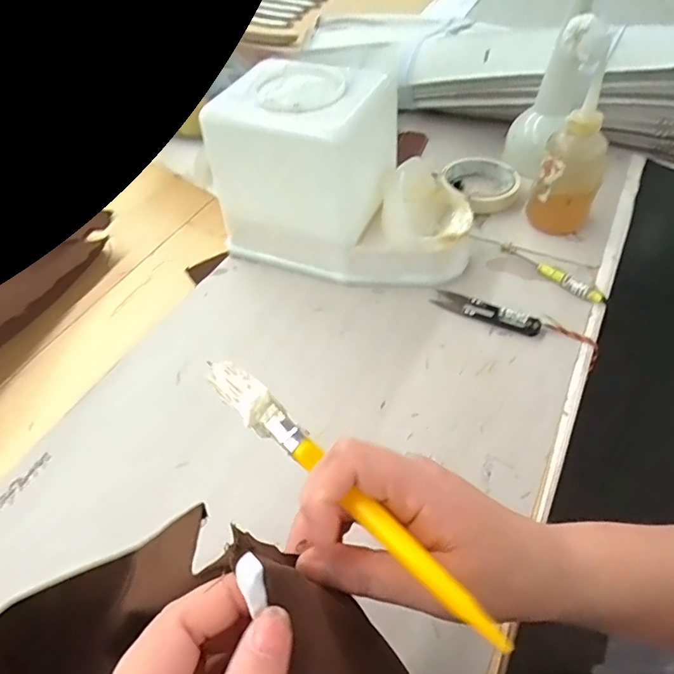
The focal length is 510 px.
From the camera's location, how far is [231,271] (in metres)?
0.544

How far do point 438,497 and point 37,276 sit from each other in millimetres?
500

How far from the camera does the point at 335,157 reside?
443mm

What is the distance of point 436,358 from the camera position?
45.0 centimetres

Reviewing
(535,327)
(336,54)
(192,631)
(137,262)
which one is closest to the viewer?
(192,631)

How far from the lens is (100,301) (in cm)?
52.4

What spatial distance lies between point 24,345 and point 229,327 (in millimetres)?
194

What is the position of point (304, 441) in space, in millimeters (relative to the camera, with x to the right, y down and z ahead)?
(-15, 48, 232)

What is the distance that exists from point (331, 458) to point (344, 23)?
0.791m

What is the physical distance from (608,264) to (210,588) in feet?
1.609

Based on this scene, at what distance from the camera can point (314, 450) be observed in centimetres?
23.2

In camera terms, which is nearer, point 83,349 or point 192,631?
point 192,631

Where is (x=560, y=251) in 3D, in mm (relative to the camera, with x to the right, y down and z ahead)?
(234, -90, 533)

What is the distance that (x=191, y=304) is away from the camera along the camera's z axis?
0.515 m

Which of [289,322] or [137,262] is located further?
[137,262]

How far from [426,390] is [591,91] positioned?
1.030ft

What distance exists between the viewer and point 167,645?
0.554 ft

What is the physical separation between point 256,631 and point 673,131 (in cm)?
70.6

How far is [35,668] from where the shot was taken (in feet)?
0.848

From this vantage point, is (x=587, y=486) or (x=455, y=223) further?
(x=587, y=486)

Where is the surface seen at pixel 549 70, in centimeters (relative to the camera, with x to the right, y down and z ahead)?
(24.2, -30.3, 57.9)

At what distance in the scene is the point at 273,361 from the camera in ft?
1.551

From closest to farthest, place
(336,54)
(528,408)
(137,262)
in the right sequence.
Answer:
(528,408) < (137,262) < (336,54)
